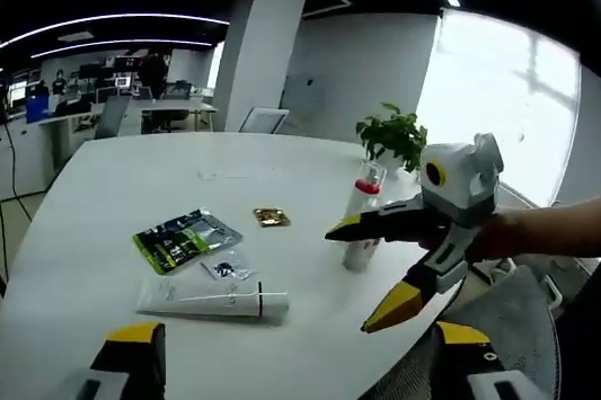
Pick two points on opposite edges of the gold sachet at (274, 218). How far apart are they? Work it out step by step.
Actual span ≈ 6.6 cm
Edge pixels: (256, 218), (288, 218)
Span in the image = 288 - 256 = 32 px
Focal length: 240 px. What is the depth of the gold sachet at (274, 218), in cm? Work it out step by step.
Depth = focal length · actual span / span in the image = 240 · 6.6 / 32 = 49.5 cm
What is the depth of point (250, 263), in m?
0.356
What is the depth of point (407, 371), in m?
0.231
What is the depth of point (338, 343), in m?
0.260
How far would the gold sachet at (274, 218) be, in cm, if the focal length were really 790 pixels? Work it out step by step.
Depth = focal length · actual span / span in the image = 790 · 6.6 / 32 = 162.9 cm
